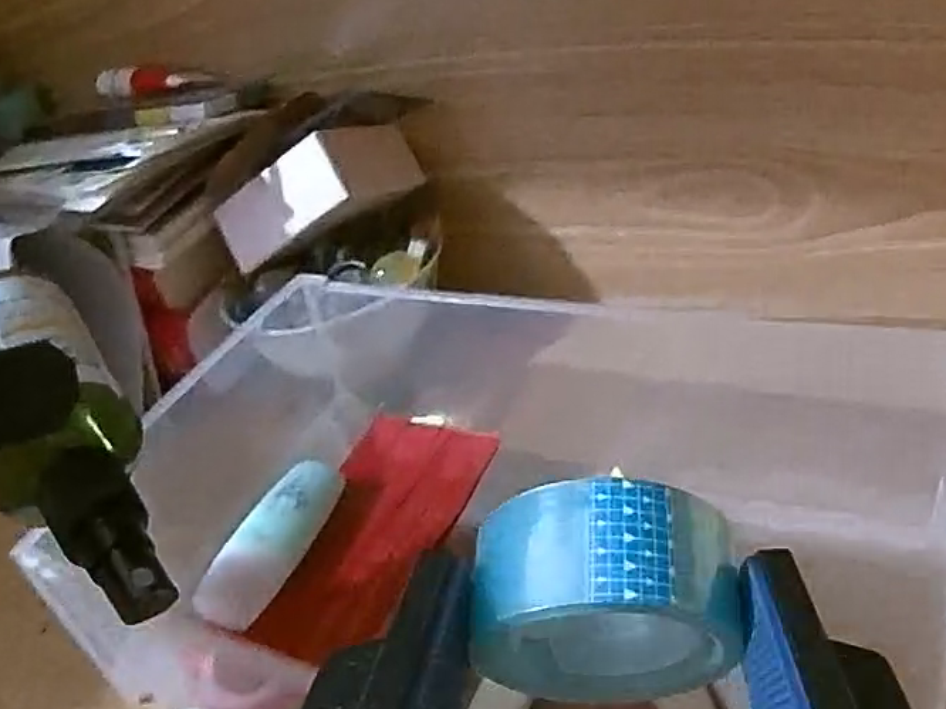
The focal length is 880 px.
> Tell me whether the blue tape roll is left or right of the red card in the image.
Right.
> Relative to the pale tube at x=263, y=539, how far left/right, up/down and forward/back is the red card at x=385, y=526, using the camera's directions?
Right: 3.4 centimetres, up: 0.1 centimetres, forward: 2.5 centimetres.
> Is the pale tube a place that the blue tape roll reaches by moving closer to the camera or farther from the camera?
Farther.
> Would a finger opening of 1.8 centimetres be too small for the blue tape roll?
Yes.
